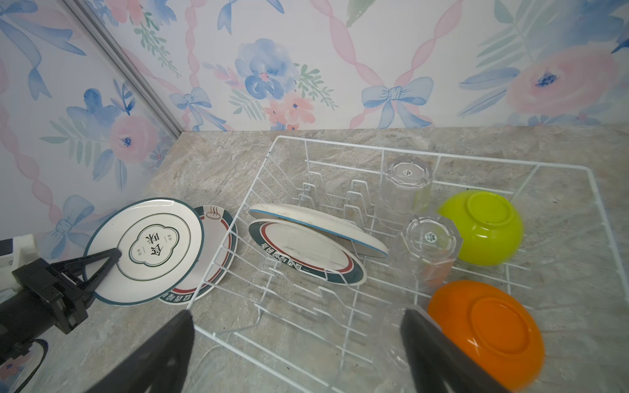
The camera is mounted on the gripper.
hmm, the lime-green bowl near (488, 220)... left of my hand or right? Answer: right
Should the end effector go left or right so it's aligned with the glossy round plate near (156, 230)? Answer: left
How much should the claw move across and up or down to aim at the dish rack near (298, 330) in cm? Write numbers in words. Answer: right by zero centimetres, down by twenty-five centimetres
Whether the orange bowl near (483, 320) is to the gripper's right. Return a boolean. Answer: true
